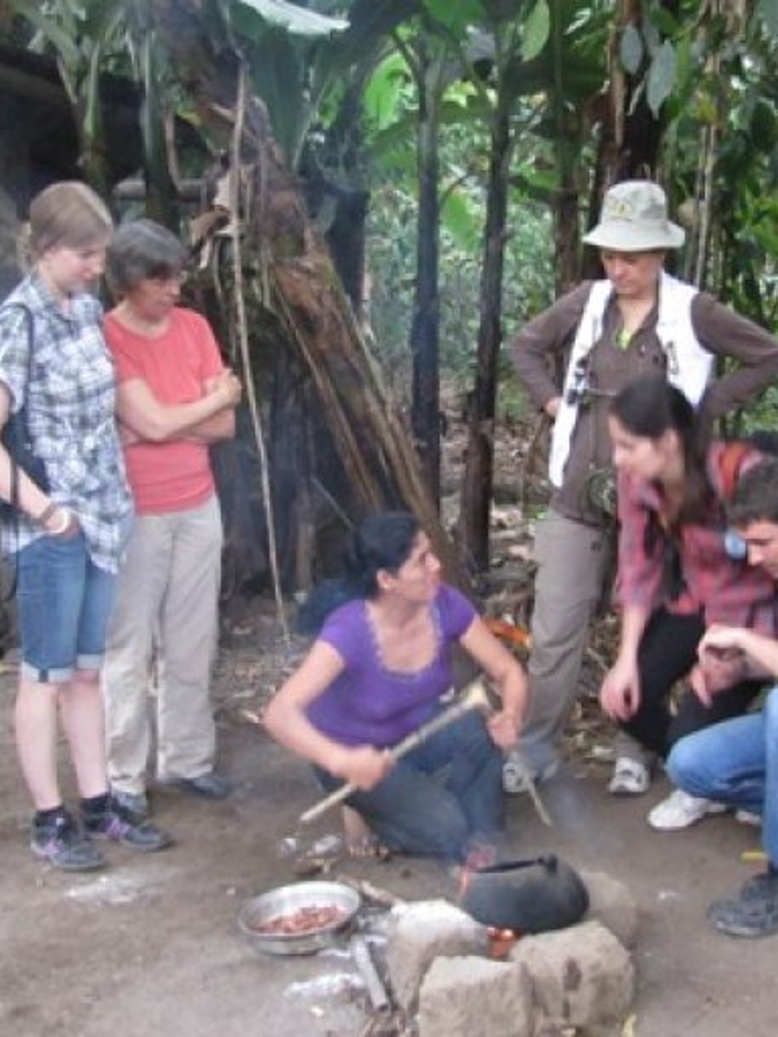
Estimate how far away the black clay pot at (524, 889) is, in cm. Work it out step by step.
Edge pixels: (462, 908), (586, 886)
True span ≈ 28.8 cm
Span in pixels = sqrt((586 - 462)^2 + (908 - 886)^2) = 126 px
Focal length ≈ 1460 px
Distance = focal length * true span / span in pixels = 1460 * 28.8 / 126 = 333.7 cm
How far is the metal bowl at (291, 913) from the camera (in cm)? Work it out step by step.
Edge pixels: (239, 930), (361, 899)
True span ≈ 32.5 cm
Span in pixels = sqrt((361 - 239)^2 + (930 - 899)^2) = 126 px
Distance = focal length * true span / span in pixels = 1460 * 32.5 / 126 = 376.6 cm
